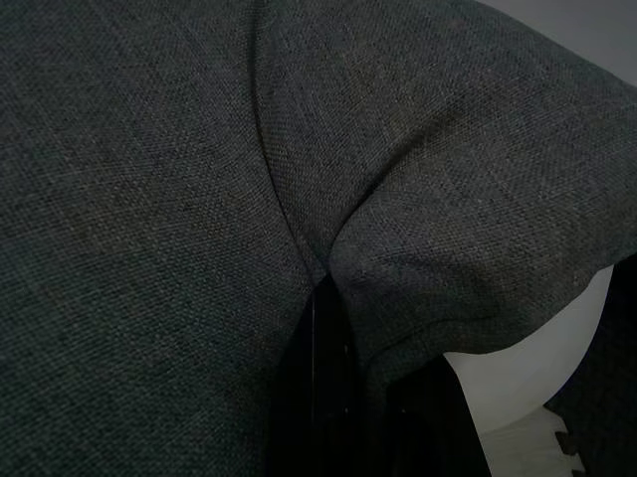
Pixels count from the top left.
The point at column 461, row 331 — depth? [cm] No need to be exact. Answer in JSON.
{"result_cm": 7}
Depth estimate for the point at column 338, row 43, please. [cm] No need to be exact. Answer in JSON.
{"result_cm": 9}
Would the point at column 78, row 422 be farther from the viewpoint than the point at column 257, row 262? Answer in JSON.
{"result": false}
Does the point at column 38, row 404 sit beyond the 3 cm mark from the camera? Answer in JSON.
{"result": true}
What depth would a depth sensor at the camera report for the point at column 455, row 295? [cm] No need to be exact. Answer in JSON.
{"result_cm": 7}
